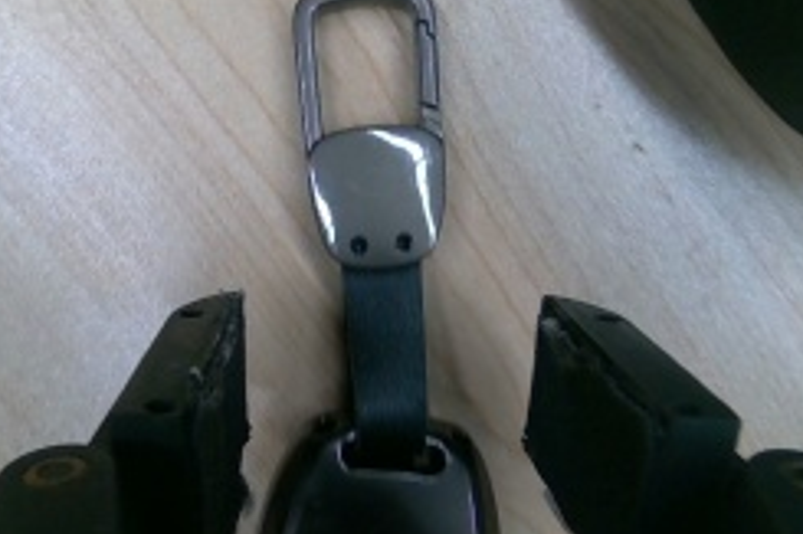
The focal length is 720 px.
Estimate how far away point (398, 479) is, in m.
0.108
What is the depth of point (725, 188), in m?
0.117
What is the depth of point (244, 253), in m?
0.118
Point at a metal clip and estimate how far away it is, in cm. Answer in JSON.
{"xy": [375, 162], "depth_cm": 10.6}
